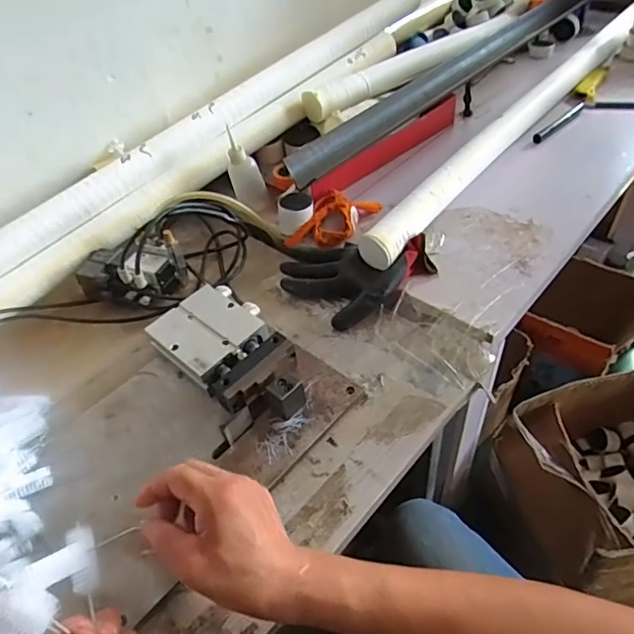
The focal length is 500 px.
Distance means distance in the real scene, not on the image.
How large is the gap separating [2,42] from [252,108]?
0.349 meters

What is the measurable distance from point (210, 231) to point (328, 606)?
1.956 feet

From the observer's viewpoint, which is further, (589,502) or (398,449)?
(589,502)

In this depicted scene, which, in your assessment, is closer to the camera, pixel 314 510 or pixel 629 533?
pixel 314 510

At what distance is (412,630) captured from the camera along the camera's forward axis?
1.080 ft

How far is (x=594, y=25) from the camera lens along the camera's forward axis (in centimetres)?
126.6

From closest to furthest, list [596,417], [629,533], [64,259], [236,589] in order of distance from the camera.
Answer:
[236,589] < [64,259] < [629,533] < [596,417]

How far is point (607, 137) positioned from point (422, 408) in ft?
2.010

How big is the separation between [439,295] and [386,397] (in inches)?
6.19

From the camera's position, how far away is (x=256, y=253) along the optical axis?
0.761 metres

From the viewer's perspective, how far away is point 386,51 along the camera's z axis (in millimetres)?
957

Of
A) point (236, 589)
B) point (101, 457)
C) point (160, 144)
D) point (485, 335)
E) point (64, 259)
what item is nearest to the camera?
point (236, 589)

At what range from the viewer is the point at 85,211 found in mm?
687

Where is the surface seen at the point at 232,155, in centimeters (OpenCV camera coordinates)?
(-12.3, -23.6, 72.6)

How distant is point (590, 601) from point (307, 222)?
545 millimetres

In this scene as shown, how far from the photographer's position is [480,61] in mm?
952

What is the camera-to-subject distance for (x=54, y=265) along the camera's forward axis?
2.216 feet

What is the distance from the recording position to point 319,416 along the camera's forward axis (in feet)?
1.733

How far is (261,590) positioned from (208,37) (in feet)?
2.706

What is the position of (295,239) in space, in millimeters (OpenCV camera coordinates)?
(-31, -113, 729)

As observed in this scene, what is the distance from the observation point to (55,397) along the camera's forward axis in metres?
0.606

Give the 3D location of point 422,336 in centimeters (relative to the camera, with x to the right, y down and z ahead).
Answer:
(12.7, 2.4, 59.7)

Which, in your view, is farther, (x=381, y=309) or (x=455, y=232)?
(x=455, y=232)
